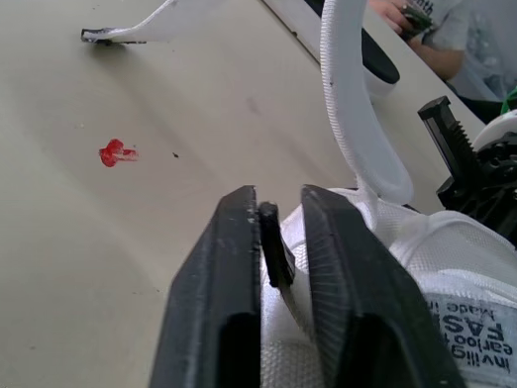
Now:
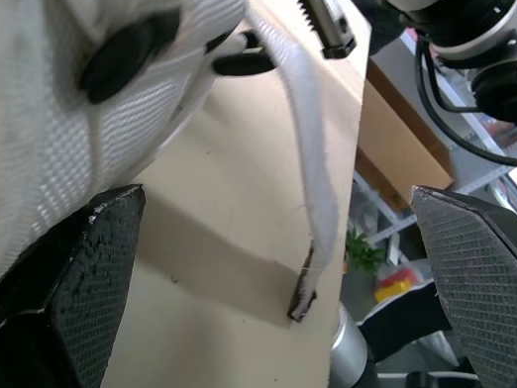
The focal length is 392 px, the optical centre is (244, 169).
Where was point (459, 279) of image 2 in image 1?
on the gripper
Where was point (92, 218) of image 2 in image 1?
on the gripper
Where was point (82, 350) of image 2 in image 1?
on the gripper
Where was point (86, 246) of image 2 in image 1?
on the gripper
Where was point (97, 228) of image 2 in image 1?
on the gripper
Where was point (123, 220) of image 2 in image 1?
on the gripper
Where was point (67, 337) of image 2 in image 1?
on the gripper
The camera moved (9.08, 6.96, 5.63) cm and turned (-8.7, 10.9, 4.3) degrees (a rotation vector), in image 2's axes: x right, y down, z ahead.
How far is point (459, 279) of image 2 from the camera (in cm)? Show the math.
In image 1: it moves with the camera, so can't triangulate
Depth ≈ 7.8 cm
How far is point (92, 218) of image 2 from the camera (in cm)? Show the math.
In image 1: it moves with the camera, so can't triangulate
Depth ≈ 7.0 cm
